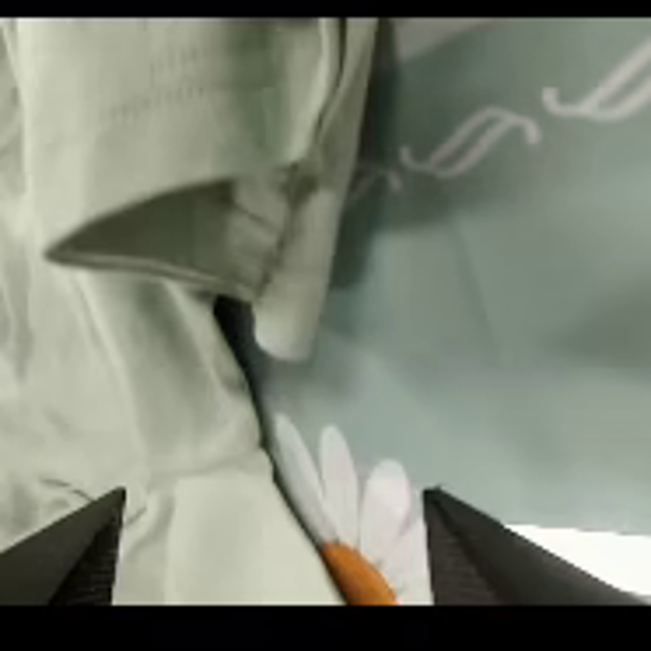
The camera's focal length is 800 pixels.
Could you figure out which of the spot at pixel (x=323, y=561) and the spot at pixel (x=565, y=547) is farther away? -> the spot at pixel (x=323, y=561)
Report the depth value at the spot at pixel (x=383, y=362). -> 0.208 m
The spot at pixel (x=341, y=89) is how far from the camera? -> 0.175 m
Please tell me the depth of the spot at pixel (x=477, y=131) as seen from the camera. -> 0.164 m
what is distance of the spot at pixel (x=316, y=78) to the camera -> 0.175 m
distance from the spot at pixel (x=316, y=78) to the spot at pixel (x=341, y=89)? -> 0.006 m
